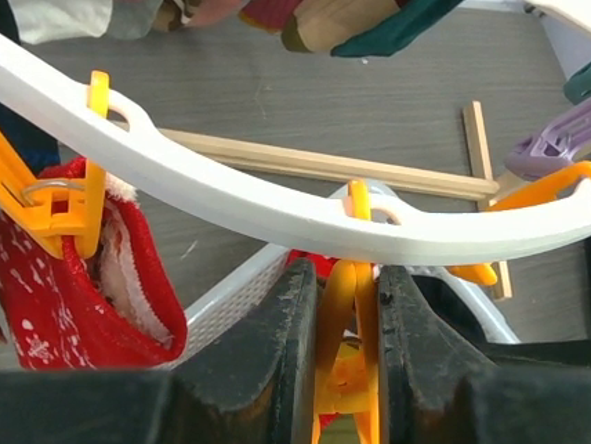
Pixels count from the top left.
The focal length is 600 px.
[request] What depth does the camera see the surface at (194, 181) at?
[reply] Approx. 0.118 meters.
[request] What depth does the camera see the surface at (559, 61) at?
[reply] Approx. 0.961 meters.
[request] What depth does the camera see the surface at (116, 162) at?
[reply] Approx. 0.122 meters.
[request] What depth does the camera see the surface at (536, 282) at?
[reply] Approx. 0.752 meters.
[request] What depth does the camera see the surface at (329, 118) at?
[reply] Approx. 0.726 meters.
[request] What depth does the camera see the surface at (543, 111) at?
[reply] Approx. 0.894 meters.
